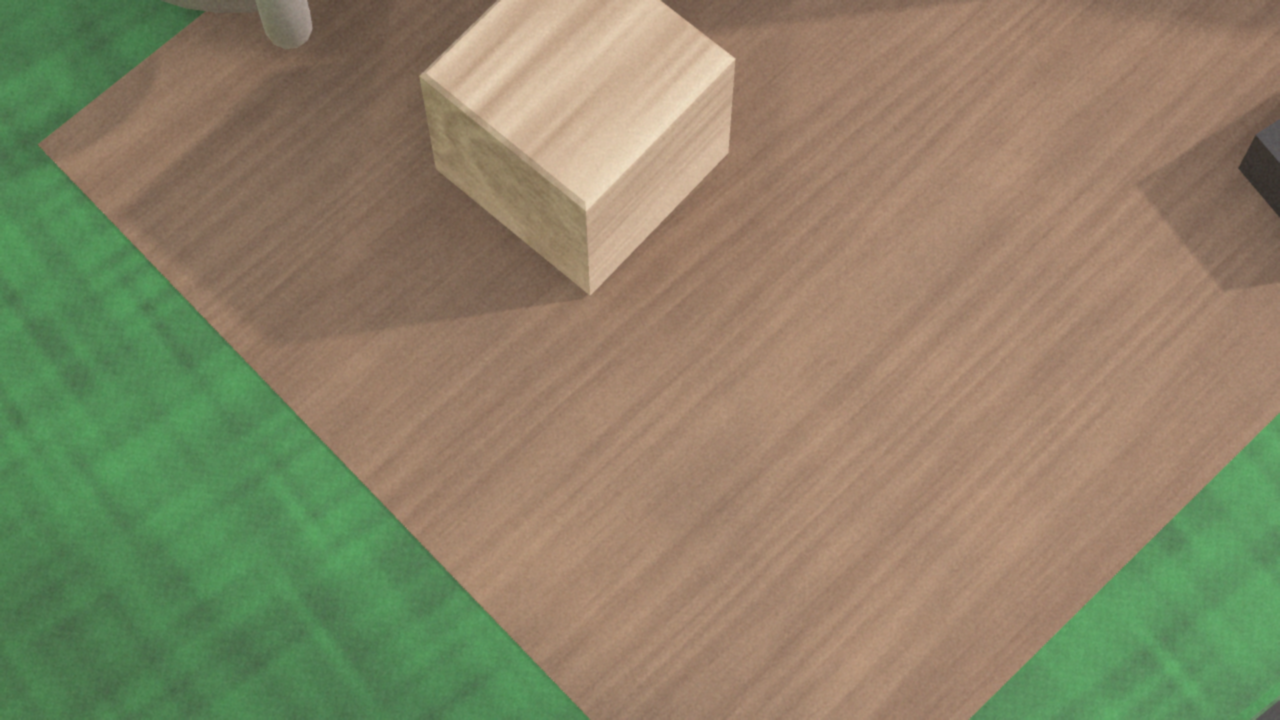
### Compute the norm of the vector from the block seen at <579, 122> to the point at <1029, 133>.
Measured in 3D, the distance from the block seen at <579, 122> to the point at <1029, 133> is 11.1 cm.

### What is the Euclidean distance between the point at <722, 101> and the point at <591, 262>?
The 3D distance between the point at <722, 101> and the point at <591, 262> comes to 4.3 cm.

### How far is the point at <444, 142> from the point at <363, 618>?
The point at <363, 618> lies at a distance from the point at <444, 142> of about 10.2 cm.

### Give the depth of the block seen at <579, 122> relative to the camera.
From the viewpoint of this photo, the block seen at <579, 122> is 49.2 cm away.

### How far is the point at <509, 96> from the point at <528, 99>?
The distance separating the point at <509, 96> and the point at <528, 99> is roughly 0.4 cm.

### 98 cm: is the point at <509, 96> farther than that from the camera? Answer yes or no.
no

